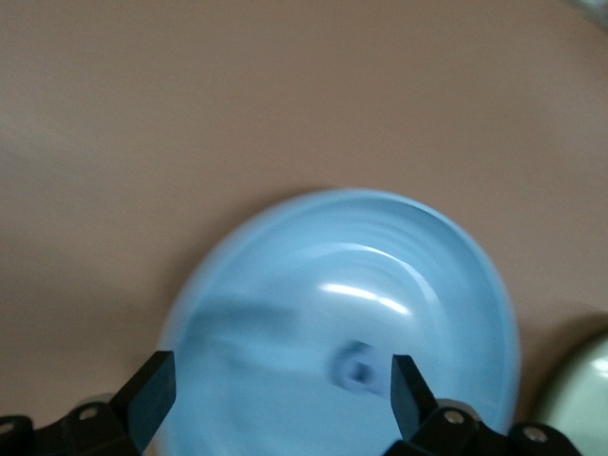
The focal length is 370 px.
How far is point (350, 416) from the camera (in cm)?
21.3
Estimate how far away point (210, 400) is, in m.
0.187
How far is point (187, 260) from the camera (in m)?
0.192
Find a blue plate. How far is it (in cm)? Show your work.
Pixel: (286, 328)
Endpoints: (167, 322), (514, 322)
Size in pixels = 514 - 167 = 347 px
Physical size ≈ 20.3 cm
Depth = focal length * physical size / size in pixels = 370 * 20.3 / 347 = 21.6 cm
